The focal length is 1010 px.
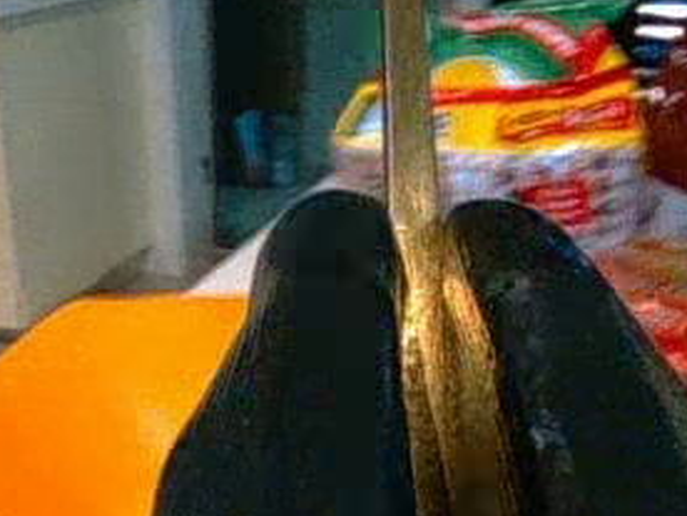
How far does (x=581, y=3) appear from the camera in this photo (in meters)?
0.535

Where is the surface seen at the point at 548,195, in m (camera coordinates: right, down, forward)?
(0.089, -0.027, 0.439)

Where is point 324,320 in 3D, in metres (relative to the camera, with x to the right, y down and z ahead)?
(-0.001, 0.004, 0.072)

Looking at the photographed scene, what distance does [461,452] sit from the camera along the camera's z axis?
7.7 cm

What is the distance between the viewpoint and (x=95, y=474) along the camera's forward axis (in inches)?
14.63

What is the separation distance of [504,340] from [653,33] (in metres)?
0.499

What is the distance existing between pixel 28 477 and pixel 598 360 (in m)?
0.312

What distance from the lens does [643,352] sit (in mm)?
71

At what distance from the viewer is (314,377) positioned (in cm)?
6.6

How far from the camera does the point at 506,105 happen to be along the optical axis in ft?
1.526

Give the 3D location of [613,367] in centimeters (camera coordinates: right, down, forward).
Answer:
(1.8, 0.7, 6.8)

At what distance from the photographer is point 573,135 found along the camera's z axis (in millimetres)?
439

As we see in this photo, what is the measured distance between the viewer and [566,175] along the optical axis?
43.6 cm

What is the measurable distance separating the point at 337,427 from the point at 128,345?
0.361 m

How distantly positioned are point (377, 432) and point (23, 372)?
34.6 centimetres

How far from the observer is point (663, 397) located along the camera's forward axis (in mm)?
66
